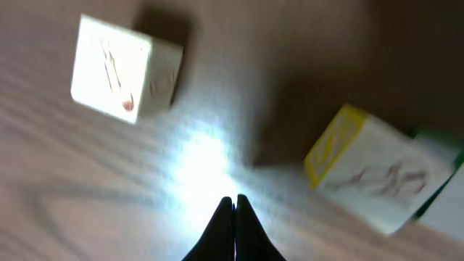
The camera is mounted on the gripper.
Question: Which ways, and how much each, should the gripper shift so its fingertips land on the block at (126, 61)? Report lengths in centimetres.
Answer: left by 3.7 centimetres, then up by 5.8 centimetres, then forward by 1.5 centimetres

